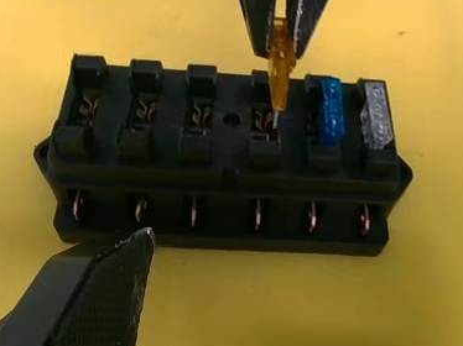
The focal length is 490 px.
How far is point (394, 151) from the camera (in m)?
0.130
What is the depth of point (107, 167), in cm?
12.3
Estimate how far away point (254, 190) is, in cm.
12.8
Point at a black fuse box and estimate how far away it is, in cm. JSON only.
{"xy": [178, 153], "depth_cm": 12.5}
